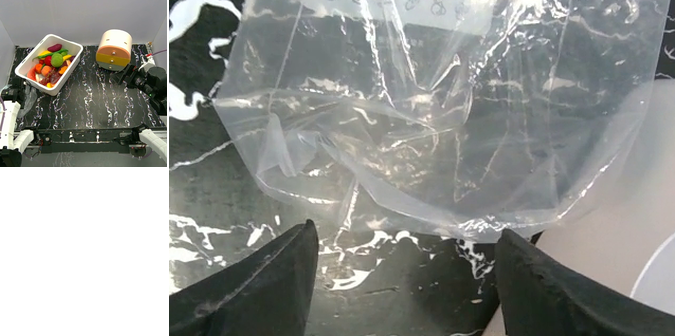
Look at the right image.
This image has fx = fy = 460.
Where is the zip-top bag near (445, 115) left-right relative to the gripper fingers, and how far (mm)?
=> Roughly 24 millimetres to the right for the zip-top bag near (445, 115).
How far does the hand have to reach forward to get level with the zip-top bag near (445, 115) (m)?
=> Roughly 0.143 metres ahead of the tips.
